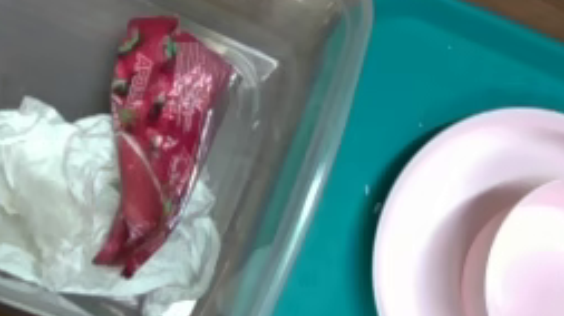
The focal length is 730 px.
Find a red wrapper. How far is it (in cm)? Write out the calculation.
Location: (170, 72)
Endpoints: (105, 262), (186, 34)
Apparent span = √((186 - 105)² + (262 - 34)²) = 242 px
Actual span ≈ 12.1 cm
Depth = focal length × actual span / apparent span = 730 × 12.1 / 242 = 36.5 cm
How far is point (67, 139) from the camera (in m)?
0.349
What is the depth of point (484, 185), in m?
0.416
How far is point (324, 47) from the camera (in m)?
0.375
